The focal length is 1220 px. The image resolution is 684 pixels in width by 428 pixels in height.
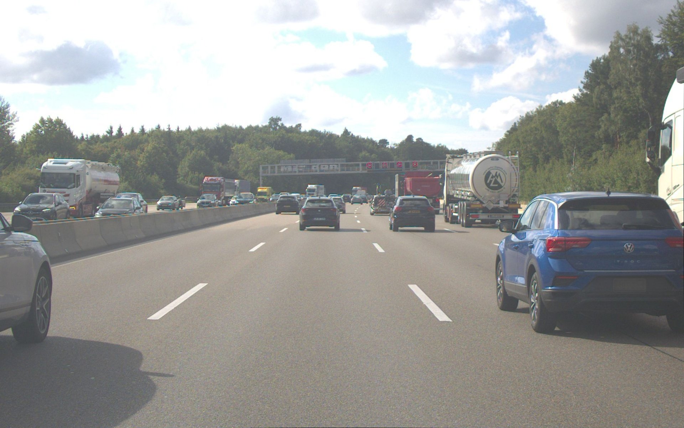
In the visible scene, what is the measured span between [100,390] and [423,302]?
837 cm

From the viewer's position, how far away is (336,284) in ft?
68.2

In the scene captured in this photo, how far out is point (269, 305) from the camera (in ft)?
54.8

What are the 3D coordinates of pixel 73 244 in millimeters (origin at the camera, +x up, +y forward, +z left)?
(-832, 29720, 6474)

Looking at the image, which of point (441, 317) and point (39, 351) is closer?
point (39, 351)

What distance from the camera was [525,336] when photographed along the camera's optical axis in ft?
43.6

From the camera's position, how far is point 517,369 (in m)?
10.6

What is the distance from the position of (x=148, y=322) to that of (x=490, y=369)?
17.0 feet

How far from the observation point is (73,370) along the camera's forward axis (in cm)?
1060

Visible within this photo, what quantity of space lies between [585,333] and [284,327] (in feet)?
12.1

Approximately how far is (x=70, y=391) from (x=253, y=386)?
143 cm

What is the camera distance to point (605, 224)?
37.9 feet

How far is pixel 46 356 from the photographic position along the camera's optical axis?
11.4 m

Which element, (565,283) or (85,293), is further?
(85,293)

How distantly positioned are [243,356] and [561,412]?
3.83 metres

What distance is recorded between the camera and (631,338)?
43.1 ft

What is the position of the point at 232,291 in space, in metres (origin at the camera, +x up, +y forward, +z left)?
(-1.26, 19.07, 1.67)

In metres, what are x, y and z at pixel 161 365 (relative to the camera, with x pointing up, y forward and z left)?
(-1.38, 10.88, 1.59)

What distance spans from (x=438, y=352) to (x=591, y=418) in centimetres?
356

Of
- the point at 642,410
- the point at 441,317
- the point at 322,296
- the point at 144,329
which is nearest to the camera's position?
the point at 642,410

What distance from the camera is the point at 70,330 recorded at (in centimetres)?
1359

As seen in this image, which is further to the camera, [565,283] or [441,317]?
[441,317]

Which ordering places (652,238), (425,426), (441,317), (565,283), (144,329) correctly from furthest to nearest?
(441,317), (144,329), (565,283), (652,238), (425,426)
